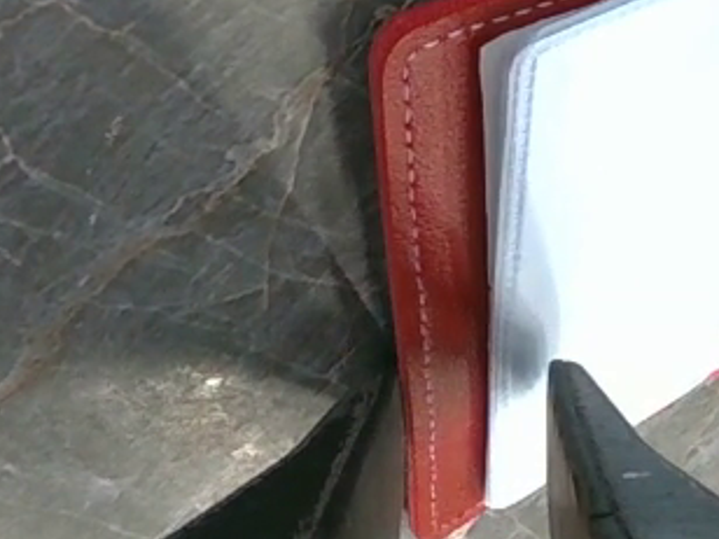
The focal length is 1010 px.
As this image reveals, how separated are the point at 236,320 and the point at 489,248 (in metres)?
0.03

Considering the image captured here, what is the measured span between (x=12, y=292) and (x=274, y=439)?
1.92 inches

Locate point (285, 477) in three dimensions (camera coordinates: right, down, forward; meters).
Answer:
(-0.007, 0.020, 0.100)

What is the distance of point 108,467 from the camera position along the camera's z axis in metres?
0.14

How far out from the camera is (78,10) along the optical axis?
9.6cm

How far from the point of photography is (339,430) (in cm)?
11.3

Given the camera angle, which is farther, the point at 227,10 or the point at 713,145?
the point at 713,145

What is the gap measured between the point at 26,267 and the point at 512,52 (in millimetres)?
58

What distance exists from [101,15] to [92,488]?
67 mm

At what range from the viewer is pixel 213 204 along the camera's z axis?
117 millimetres

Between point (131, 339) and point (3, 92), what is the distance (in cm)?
3.6

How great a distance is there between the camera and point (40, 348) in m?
0.12

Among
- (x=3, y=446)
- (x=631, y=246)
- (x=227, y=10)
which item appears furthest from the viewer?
(x=631, y=246)

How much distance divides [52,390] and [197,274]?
2.2 centimetres

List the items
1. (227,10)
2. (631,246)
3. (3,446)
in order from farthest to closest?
(631,246) > (3,446) > (227,10)

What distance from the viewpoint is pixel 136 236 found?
11.5 cm

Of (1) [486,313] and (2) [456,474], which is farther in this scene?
(2) [456,474]

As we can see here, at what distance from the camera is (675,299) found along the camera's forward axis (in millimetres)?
163

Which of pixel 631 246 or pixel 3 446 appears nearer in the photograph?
pixel 3 446

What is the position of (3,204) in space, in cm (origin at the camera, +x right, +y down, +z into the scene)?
(-3.5, -0.7, 10.5)

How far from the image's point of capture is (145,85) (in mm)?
104

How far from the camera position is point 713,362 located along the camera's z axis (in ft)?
0.61

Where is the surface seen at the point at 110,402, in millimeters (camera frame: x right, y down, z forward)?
(-30, 16, 129)
